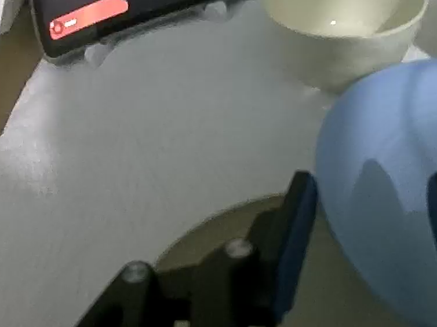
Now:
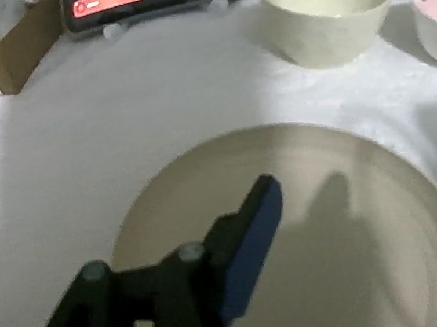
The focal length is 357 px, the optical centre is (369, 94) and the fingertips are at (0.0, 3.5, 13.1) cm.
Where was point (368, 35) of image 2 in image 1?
[400, 51]
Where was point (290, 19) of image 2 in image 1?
[305, 41]
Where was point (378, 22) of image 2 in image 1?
[414, 37]
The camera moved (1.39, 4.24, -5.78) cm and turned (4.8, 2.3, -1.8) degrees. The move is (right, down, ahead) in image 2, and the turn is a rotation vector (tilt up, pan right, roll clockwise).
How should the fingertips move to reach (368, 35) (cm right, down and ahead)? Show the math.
Same point in image 1: (400, 51)
Lens distortion: small
Without the rotation = (400, 51) rotated by (-4.8, -2.3, 1.8) degrees = (386, 82)
Shift in y = 82 - 35 = 47 px
Pixels from centre = 82 - 94 = -12 px
Depth = (focal length * move down - pixels from centre * move ahead) / shift = (357 * 4.24 - (-12) * (-5.78)) / 47 = (1513.68 - 69.36) / 47 = 1444.32 / 47 = 30.7 cm
Right of the camera = (x - centre x) * depth / focal length = (368 - 369) * 30.7 / 357 = -0.1 cm
Down from the camera = (y - centre y) * depth / focal length = (35 - 94) * 30.7 / 357 = -5.1 cm
From the fingertips = (right, down, depth) - fingertips = (-0.1, -5.1, 30.7) - (0.0, 3.5, 13.1) = (-0.1, -8.6, 17.6) cm
Between the fingers? no
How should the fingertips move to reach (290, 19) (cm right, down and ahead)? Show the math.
Same point in image 1: (305, 41)
Lens distortion: small
Without the rotation = (305, 41) rotated by (-4.8, -2.3, 1.8) degrees = (292, 69)
Shift in y = 69 - 19 = 50 px
Pixels from centre = 69 - 94 = -25 px
Depth = (focal length * move down - pixels from centre * move ahead) / shift = (357 * 4.24 - (-25) * (-5.78)) / 50 = (1513.68 - 144.5) / 50 = 1369.18 / 50 = 27.4 cm
Right of the camera ~ -6.3 cm
Down from the camera ~ -5.9 cm
From the fingertips = (right, down, depth) - fingertips = (-6.3, -5.9, 27.4) - (0.0, 3.5, 13.1) = (-6.3, -9.4, 14.3) cm
Between the fingers? no
